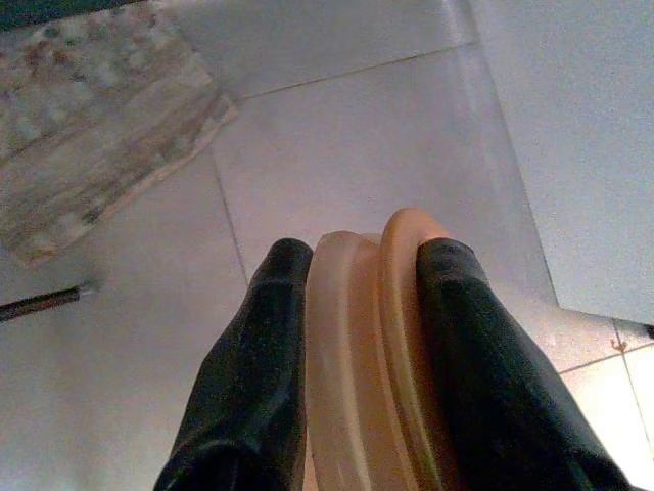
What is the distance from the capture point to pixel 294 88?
0.700 meters

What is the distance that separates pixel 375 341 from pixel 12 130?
801 mm

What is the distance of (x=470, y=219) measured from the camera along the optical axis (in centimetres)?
71.2

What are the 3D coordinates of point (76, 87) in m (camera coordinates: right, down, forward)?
(-0.414, -0.257, 0.672)

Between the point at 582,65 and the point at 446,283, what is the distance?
1.893 ft

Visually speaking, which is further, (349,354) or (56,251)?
(56,251)

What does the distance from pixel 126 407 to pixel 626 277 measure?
2.468 feet

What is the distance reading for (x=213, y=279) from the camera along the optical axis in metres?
0.677

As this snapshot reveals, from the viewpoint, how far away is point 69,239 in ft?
2.179

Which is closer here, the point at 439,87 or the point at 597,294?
the point at 597,294

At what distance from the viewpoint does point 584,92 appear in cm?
52.6

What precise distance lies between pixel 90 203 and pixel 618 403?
95.6cm

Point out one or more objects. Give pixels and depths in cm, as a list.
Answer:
- patterned mat (92, 184): 67.1 cm

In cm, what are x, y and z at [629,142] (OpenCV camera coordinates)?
(34.7, -11.9, 47.9)

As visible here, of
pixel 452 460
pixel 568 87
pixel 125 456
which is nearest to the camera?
pixel 452 460

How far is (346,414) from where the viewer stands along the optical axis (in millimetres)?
66

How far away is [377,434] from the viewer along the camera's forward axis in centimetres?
6.5

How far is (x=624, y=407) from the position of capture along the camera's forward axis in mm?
720
